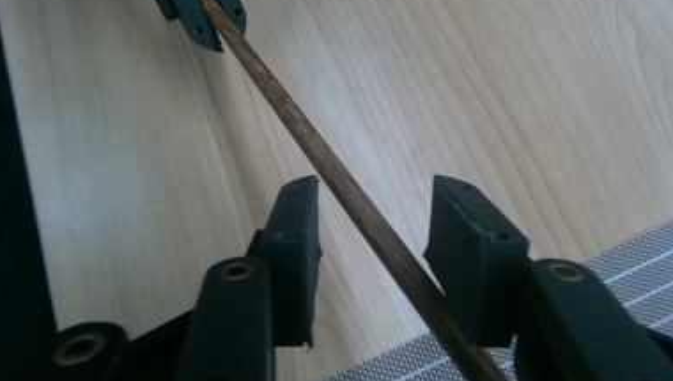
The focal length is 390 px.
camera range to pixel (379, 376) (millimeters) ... 163
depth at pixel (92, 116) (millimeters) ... 185
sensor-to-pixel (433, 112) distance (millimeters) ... 200
